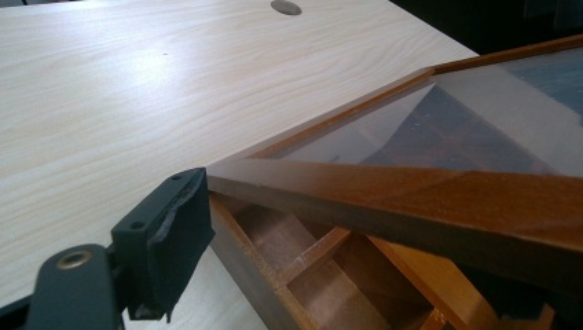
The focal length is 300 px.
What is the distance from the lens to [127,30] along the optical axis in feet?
1.091

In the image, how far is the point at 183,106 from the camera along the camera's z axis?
27.9 cm

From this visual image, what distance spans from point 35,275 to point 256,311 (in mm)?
128

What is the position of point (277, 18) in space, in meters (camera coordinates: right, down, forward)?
(-0.021, -0.213, 0.431)

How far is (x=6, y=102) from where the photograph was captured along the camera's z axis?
23.7 cm

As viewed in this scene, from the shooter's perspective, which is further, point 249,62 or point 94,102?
point 249,62

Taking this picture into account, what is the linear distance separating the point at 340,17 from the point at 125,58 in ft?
1.106

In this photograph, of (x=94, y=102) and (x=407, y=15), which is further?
(x=407, y=15)

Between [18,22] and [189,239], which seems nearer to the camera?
[189,239]

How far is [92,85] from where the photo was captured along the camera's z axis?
0.883 feet

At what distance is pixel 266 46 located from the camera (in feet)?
1.240

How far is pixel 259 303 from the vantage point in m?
0.168

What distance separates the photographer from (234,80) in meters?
0.320

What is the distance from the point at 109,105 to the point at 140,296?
0.244m

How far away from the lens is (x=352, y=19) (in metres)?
0.490

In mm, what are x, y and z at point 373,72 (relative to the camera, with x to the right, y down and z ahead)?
(109, -125, 399)

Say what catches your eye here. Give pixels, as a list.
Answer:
- lid (426,200)

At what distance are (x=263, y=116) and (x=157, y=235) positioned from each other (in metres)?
0.235
